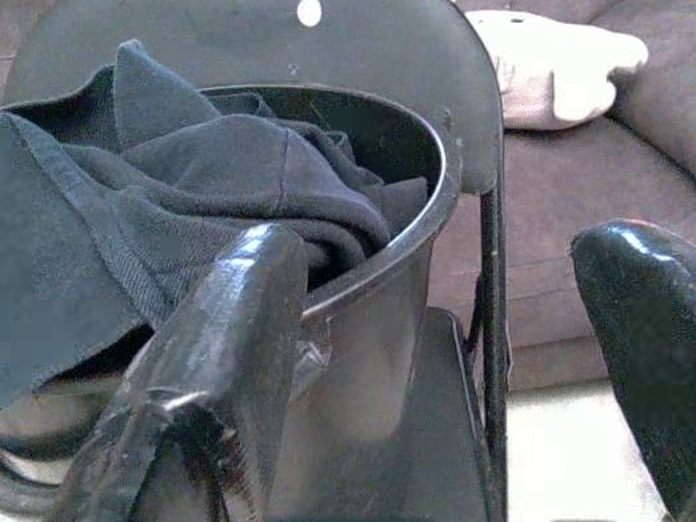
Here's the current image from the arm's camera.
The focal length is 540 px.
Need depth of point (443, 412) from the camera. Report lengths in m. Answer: I'd say 0.527 m.
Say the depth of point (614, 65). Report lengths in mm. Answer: Maybe 781 mm.
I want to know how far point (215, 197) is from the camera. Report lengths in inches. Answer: 8.6 in from the camera.
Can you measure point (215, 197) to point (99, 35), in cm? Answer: Somewhere around 37.0 cm.
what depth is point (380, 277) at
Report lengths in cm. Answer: It's about 21.1 cm away.
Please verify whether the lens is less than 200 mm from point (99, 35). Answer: no
